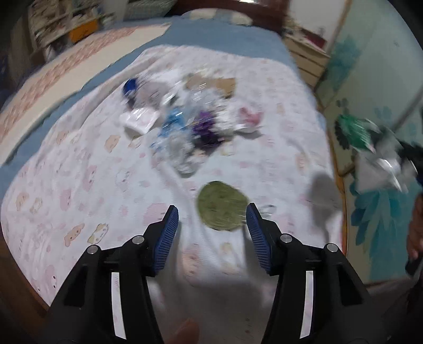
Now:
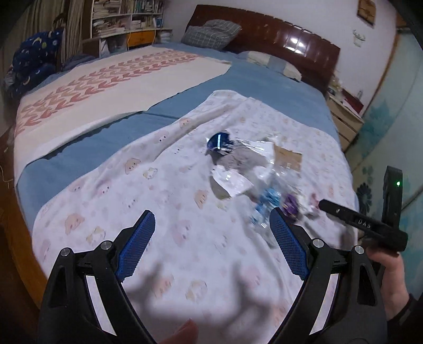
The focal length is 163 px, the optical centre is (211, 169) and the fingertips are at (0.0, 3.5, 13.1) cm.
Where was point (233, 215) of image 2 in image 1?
[142, 150]
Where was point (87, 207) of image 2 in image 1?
[30, 184]
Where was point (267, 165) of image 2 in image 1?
[171, 90]
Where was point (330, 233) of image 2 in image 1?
[282, 153]
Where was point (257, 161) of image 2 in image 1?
[164, 90]
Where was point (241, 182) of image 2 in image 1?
[152, 116]
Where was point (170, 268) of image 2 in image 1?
[82, 217]
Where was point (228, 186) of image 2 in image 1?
[139, 124]
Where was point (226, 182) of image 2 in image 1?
[136, 121]
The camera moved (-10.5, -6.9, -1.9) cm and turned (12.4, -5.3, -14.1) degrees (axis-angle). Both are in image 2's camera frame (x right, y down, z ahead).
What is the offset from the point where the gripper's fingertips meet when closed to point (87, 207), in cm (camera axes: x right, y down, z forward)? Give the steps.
In image 1: (30, 184)
Lens distortion: too large to triangulate
Depth ≈ 18.2 cm
Right of the camera ≈ -18.0 cm
Down from the camera ≈ 5.5 cm
From the fingertips = (right, down, depth) − fingertips = (-18.0, 5.5, 18.2) − (0.0, 3.5, 13.1) = (-18.0, 2.0, 5.1) cm
Between the fingers? no
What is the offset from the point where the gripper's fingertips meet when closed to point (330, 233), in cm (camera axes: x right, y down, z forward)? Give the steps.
In image 1: (282, 153)
Lens distortion: too large to triangulate
Depth ≈ 22.7 cm
Right of the camera ≈ 22.4 cm
Down from the camera ≈ 11.9 cm
From the fingertips = (right, down, depth) − fingertips = (22.4, 11.9, 22.7) − (0.0, 3.5, 13.1) = (22.4, 8.4, 9.6) cm
Between the fingers? no
